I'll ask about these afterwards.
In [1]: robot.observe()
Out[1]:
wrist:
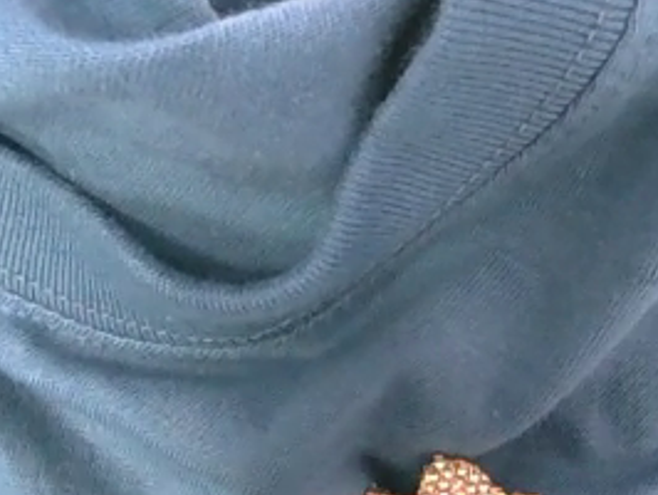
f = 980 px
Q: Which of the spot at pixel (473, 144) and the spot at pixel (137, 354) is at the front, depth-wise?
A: The spot at pixel (473, 144)
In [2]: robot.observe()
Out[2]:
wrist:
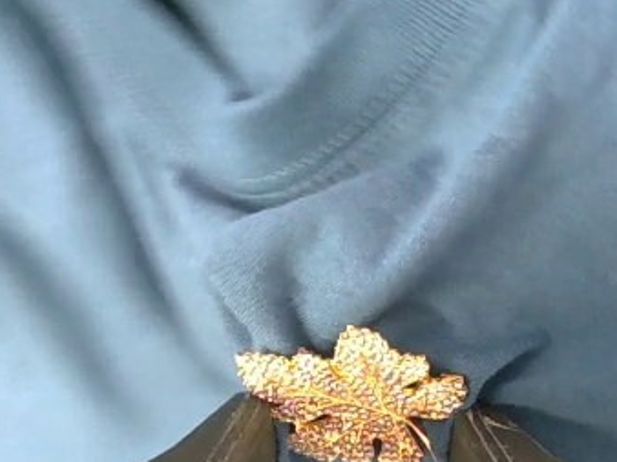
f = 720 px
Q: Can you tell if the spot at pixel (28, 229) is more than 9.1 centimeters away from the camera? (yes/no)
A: Yes
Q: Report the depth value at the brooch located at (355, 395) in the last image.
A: 13.9 centimeters
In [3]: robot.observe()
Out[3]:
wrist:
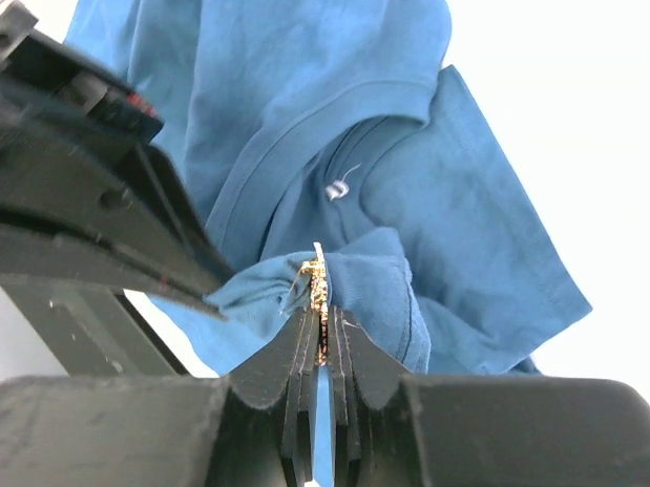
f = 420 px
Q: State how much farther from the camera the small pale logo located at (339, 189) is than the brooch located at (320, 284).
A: 14.3 centimeters
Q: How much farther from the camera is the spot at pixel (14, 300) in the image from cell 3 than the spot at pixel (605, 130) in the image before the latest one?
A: 35.9 centimeters
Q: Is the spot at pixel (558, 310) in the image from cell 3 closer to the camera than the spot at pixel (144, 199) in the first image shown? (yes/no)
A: No
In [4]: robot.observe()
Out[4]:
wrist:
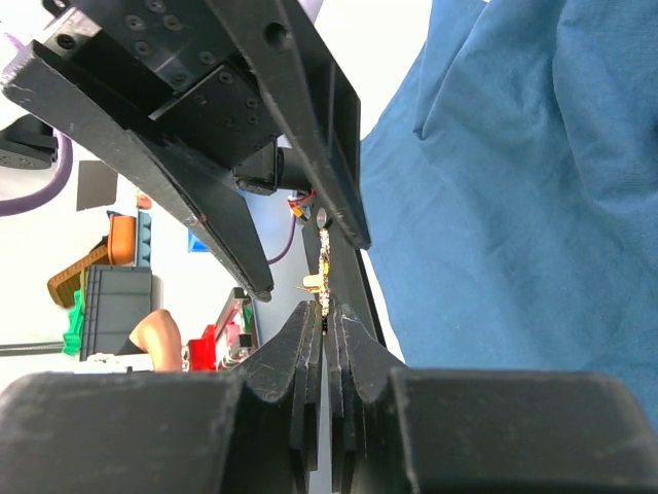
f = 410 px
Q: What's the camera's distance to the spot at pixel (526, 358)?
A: 28.1 centimeters
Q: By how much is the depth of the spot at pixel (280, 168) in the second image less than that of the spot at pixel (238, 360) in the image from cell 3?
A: 21.4 centimeters
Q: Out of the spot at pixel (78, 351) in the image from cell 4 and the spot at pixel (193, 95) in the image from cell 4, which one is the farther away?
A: The spot at pixel (78, 351) in the image from cell 4
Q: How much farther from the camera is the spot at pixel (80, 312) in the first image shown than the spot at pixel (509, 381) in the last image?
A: 8.7 centimeters
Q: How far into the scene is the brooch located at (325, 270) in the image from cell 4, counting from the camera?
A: 14.2 centimeters
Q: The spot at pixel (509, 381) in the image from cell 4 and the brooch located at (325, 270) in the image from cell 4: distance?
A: 11.1 centimeters
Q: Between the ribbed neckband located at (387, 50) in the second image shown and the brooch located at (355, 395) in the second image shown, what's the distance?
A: 6.6 centimeters
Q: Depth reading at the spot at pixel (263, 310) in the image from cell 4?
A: 84.4 centimeters
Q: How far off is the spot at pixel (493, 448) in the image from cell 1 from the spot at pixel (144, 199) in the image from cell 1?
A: 5.4 centimeters
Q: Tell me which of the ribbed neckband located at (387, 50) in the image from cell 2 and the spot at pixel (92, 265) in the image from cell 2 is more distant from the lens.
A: The spot at pixel (92, 265) in the image from cell 2
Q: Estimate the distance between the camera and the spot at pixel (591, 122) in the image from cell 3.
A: 23.5 centimeters
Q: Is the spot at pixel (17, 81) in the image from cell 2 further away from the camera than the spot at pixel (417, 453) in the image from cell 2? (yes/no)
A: Yes
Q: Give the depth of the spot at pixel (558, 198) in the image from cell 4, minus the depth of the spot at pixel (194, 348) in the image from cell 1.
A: 13.0 centimeters
